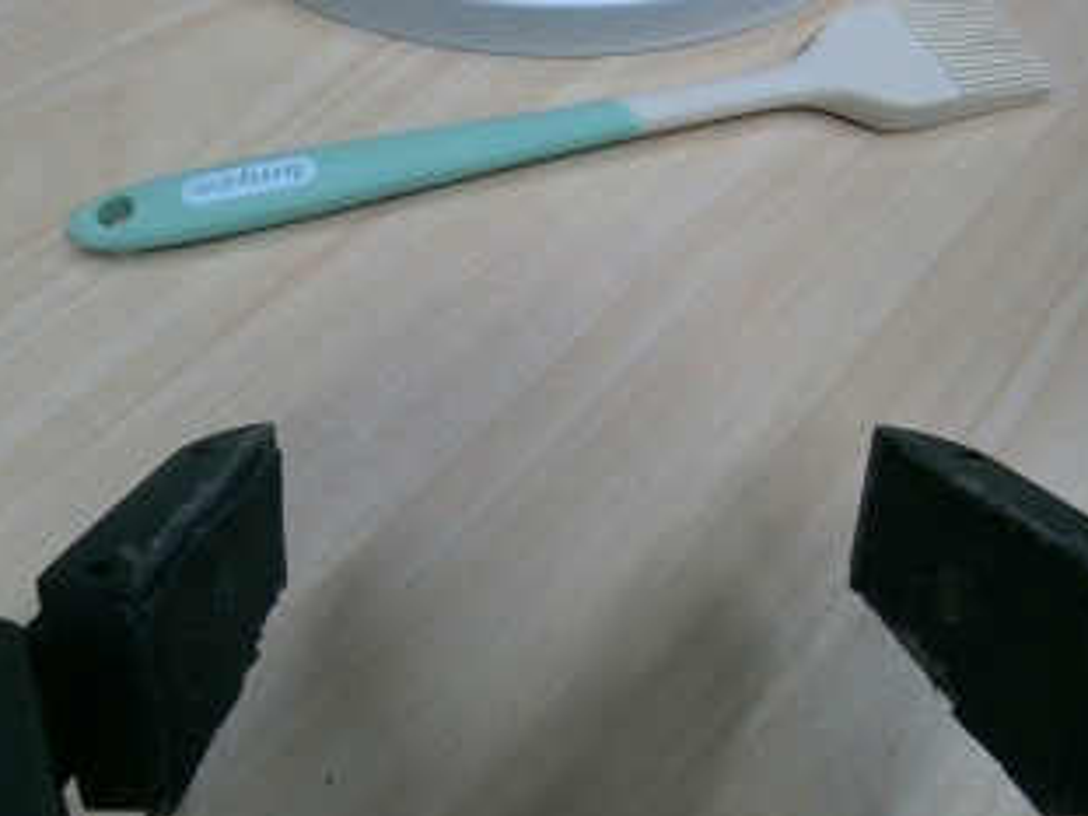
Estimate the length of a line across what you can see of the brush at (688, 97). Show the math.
True span ≈ 19.0 cm
Edge pixels: (135, 185), (1026, 44)
Span in the image = √((1026 − 135)² + (185 − 44)²) = 902 px
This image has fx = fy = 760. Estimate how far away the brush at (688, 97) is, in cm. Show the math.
Distance from the camera = focal length × true span ÷ span in the image = 760 × 19.0 ÷ 902 = 16.0 cm
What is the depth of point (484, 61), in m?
0.164
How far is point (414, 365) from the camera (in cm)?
13.2
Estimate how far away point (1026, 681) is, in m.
0.066
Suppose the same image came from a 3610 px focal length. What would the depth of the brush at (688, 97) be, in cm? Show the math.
Distance from the camera = focal length × true span ÷ span in the image = 3610 × 19.0 ÷ 902 = 76.0 cm
